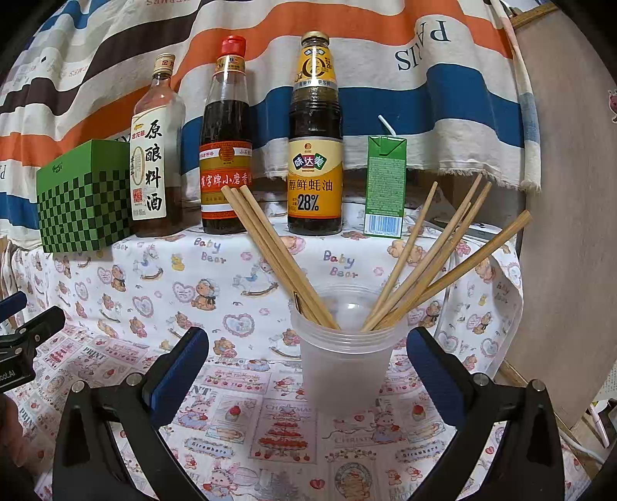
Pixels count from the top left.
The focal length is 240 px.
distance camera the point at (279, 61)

approx. 207 millimetres

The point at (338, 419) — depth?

approx. 180 millimetres

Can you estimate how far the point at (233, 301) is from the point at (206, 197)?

approx. 118 millimetres

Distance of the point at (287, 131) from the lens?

approx. 240 millimetres

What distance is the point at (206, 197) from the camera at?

approx. 238 millimetres

